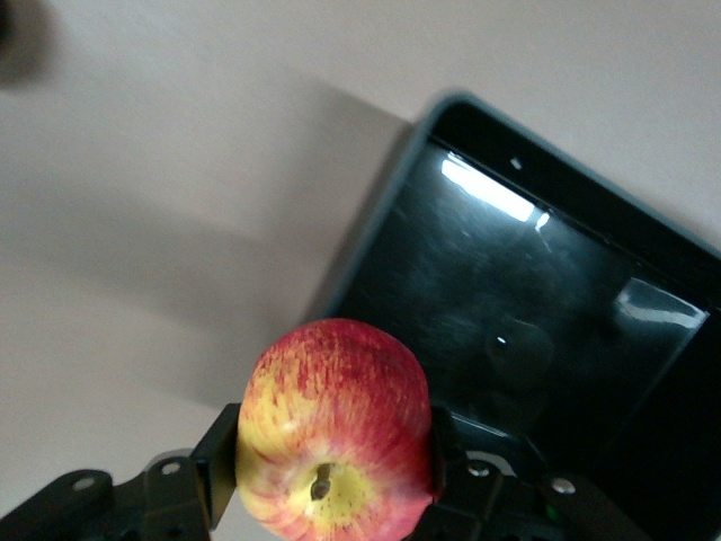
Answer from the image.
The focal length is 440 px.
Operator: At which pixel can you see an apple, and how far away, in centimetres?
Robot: x=335, y=434, 13 cm
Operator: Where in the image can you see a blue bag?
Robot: I don't see the blue bag anywhere in the frame.
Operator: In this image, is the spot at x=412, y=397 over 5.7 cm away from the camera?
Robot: yep
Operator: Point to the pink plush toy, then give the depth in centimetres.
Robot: I can't see the pink plush toy here.
